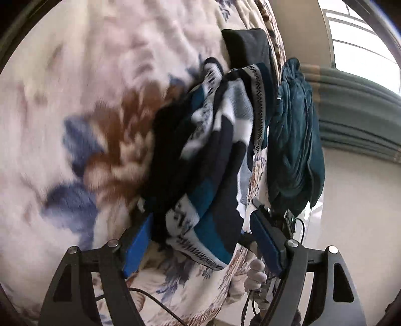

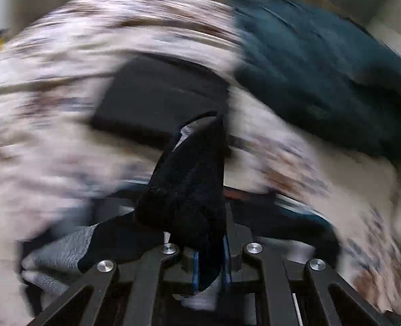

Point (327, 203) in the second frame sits 393 mm from the camera.
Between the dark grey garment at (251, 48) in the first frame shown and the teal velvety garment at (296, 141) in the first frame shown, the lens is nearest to the dark grey garment.
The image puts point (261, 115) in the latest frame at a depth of 479 mm.
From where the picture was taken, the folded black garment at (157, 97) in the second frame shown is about 357 mm away.
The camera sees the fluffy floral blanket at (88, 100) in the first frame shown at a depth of 72 mm.
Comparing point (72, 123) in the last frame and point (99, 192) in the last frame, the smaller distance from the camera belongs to point (99, 192) in the last frame.
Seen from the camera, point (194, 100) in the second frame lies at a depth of 377 mm.
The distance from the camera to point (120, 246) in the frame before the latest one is 71 mm.
